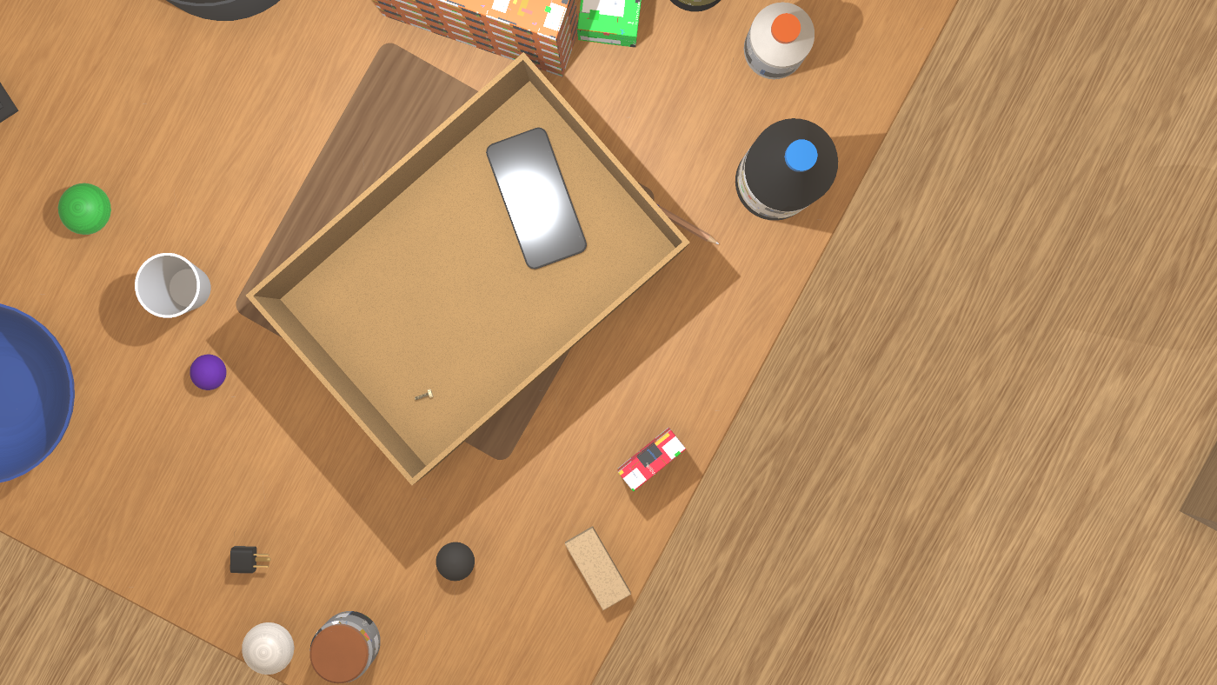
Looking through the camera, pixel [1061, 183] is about 3.12 m away.
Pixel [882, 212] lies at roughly 3.12 m from the camera.
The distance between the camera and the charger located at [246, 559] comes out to 2.17 m.
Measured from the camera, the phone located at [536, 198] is 2.19 m away.
